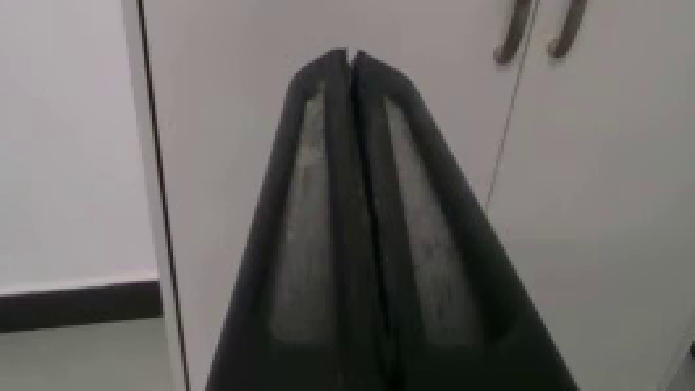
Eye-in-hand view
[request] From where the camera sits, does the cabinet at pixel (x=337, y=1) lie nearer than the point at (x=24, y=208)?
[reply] yes
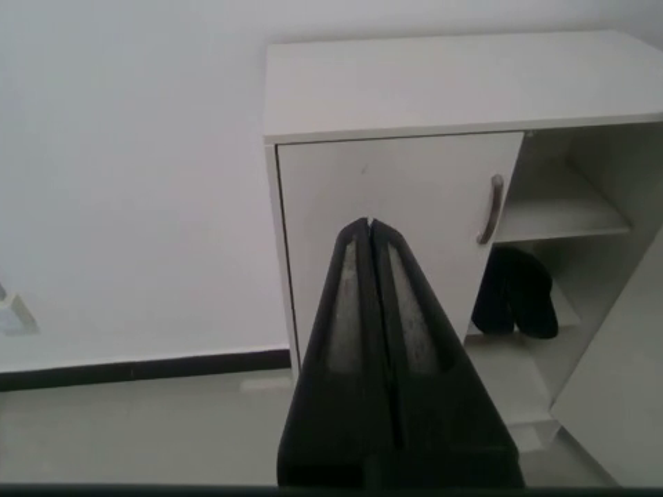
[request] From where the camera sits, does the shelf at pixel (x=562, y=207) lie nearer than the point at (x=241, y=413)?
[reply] yes
